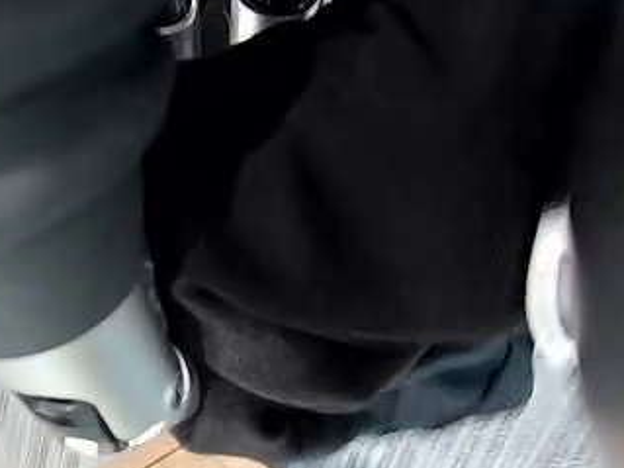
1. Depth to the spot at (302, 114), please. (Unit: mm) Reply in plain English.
Maybe 92 millimeters.
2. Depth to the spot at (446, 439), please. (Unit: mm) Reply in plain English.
Maybe 648 millimeters.
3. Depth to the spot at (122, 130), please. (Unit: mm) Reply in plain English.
Maybe 64 millimeters.
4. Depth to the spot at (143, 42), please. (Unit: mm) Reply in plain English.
Maybe 62 millimeters.
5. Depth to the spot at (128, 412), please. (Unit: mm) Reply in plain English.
Maybe 99 millimeters.
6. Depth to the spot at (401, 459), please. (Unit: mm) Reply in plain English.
Maybe 666 millimeters.
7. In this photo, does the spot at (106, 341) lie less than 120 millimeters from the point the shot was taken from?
Yes
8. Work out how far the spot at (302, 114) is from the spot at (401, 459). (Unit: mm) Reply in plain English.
I'd say 640 millimeters.
